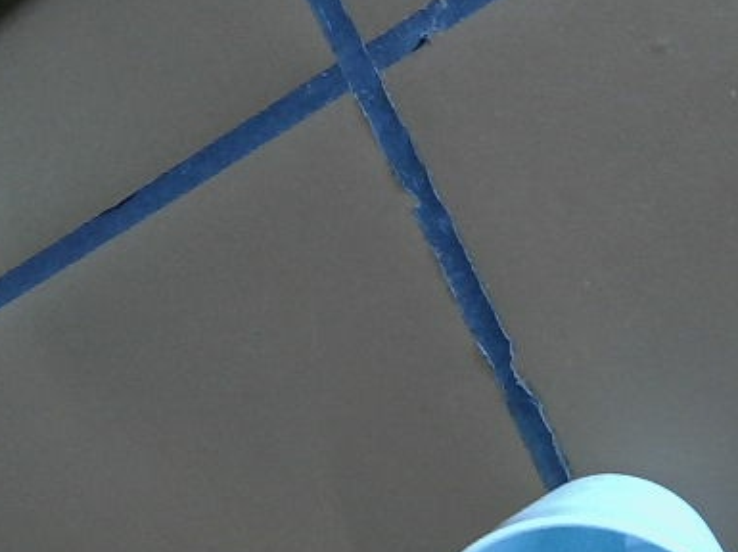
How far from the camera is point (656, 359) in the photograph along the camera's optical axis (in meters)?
0.244

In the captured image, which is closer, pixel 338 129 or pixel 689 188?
pixel 689 188

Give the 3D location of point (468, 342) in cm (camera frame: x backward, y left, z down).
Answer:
(-26.4, -3.0, 2.0)

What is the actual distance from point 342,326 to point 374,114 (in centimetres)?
6.7

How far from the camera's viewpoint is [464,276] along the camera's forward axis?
26.3cm

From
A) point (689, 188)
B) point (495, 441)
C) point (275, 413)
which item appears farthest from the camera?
point (275, 413)

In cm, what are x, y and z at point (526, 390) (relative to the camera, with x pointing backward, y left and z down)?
(-25.8, -4.6, 3.4)

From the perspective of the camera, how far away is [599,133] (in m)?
0.249

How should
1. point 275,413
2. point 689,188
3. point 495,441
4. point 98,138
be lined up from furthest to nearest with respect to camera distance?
point 98,138
point 275,413
point 495,441
point 689,188

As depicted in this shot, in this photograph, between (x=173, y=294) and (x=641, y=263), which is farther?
(x=173, y=294)

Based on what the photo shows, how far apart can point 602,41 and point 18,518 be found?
258 mm

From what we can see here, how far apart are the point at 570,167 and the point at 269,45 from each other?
0.104 meters

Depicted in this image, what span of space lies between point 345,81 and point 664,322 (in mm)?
120

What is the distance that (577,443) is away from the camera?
0.253 meters

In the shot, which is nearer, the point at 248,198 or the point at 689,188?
the point at 689,188

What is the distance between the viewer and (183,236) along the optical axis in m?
0.297

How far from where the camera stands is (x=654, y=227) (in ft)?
0.800

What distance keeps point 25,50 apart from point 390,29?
13.5 centimetres

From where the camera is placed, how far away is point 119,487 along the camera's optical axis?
1.014 feet

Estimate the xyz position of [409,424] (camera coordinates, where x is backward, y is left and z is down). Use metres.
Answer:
(-0.271, -0.012, 0.046)

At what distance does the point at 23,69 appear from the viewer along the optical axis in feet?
1.043

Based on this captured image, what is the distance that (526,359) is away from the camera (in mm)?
258

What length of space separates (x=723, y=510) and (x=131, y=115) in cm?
22.3
